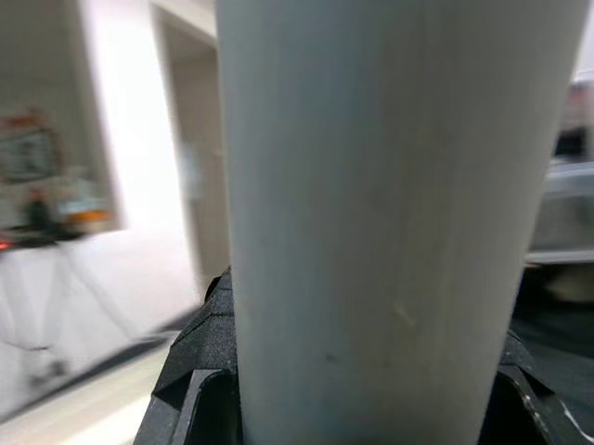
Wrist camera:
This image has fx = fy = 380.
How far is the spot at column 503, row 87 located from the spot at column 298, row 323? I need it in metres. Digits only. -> 0.04
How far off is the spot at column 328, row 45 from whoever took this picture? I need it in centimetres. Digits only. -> 4
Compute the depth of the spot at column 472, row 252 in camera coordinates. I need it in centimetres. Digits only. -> 5
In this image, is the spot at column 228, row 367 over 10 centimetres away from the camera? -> No.
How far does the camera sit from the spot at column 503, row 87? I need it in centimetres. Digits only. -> 4
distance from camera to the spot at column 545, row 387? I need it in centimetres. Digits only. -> 6
